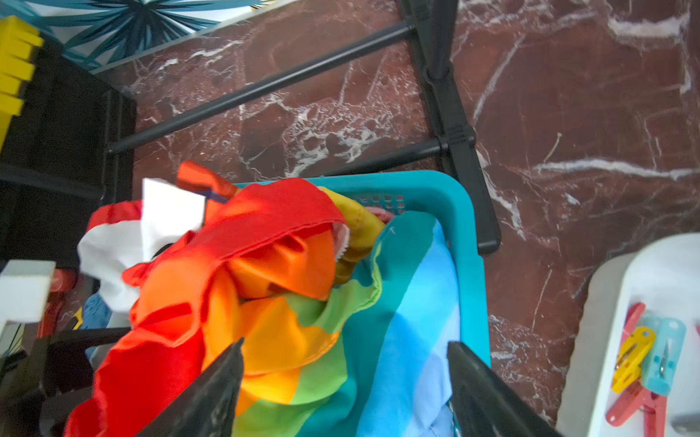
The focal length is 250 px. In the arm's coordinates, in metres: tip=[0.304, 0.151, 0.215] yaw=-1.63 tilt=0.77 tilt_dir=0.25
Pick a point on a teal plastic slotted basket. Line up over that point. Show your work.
Teal plastic slotted basket: at (424, 190)
Where the gripper would land: (394, 309)
Offset right in the picture ≈ 0.037 m
Offset up in the picture ≈ 0.095 m
Picture right, in the arm's axes = (cos(yaw), sin(yaw)) = (cos(-1.63), sin(-1.63)) = (-0.059, -0.998)
Picture up, in the arm's axes = (-sin(yaw), cos(yaw)) = (0.998, -0.059)
Move = offset right × picture right + offset up × picture up = 0.037 × (-0.059, -0.998) + 0.095 × (0.998, -0.059) = (0.093, -0.043) m
Target = tip + move = (0.304, 0.151) + (0.093, -0.043) = (0.397, 0.108) m
Length of the move = √(0.093² + (-0.043)²) = 0.102 m
Lined up already (within 0.02 m)? 0.102 ≥ 0.02, so no
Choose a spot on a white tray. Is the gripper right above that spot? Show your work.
White tray: at (628, 287)
Where the gripper would land: (394, 309)
Offset right in the picture ≈ 0.177 m
Offset up in the picture ≈ 0.026 m
Picture right, in the arm's axes = (cos(yaw), sin(yaw)) = (cos(-1.63), sin(-1.63)) = (-0.059, -0.998)
Picture up, in the arm's axes = (-sin(yaw), cos(yaw)) = (0.998, -0.059)
Move = offset right × picture right + offset up × picture up = 0.177 × (-0.059, -0.998) + 0.026 × (0.998, -0.059) = (0.016, -0.178) m
Target = tip + move = (0.304, 0.151) + (0.016, -0.178) = (0.320, -0.027) m
Length of the move = √(0.016² + (-0.178)²) = 0.179 m
Lined up (within 0.02 m)? 0.179 ≥ 0.02, so no
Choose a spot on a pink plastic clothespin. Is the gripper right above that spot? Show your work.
Pink plastic clothespin: at (635, 399)
Where the gripper would land: (394, 309)
Offset right in the picture ≈ 0.198 m
Offset up in the picture ≈ -0.059 m
Picture right, in the arm's axes = (cos(yaw), sin(yaw)) = (cos(-1.63), sin(-1.63)) = (-0.059, -0.998)
Picture up, in the arm's axes = (-sin(yaw), cos(yaw)) = (0.998, -0.059)
Move = offset right × picture right + offset up × picture up = 0.198 × (-0.059, -0.998) + (-0.059) × (0.998, -0.059) = (-0.071, -0.194) m
Target = tip + move = (0.304, 0.151) + (-0.071, -0.194) = (0.233, -0.043) m
Length of the move = √((-0.071)² + (-0.194)²) = 0.207 m
Lined up (within 0.02 m)? 0.207 ≥ 0.02, so no
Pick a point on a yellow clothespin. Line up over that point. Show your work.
Yellow clothespin: at (635, 348)
Where the gripper would land: (394, 309)
Offset right in the picture ≈ 0.202 m
Offset up in the picture ≈ -0.020 m
Picture right, in the arm's axes = (cos(yaw), sin(yaw)) = (cos(-1.63), sin(-1.63)) = (-0.059, -0.998)
Picture up, in the arm's axes = (-sin(yaw), cos(yaw)) = (0.998, -0.059)
Move = offset right × picture right + offset up × picture up = 0.202 × (-0.059, -0.998) + (-0.020) × (0.998, -0.059) = (-0.032, -0.200) m
Target = tip + move = (0.304, 0.151) + (-0.032, -0.200) = (0.272, -0.049) m
Length of the move = √((-0.032)² + (-0.200)²) = 0.203 m
Lined up already (within 0.02 m)? 0.203 ≥ 0.02, so no
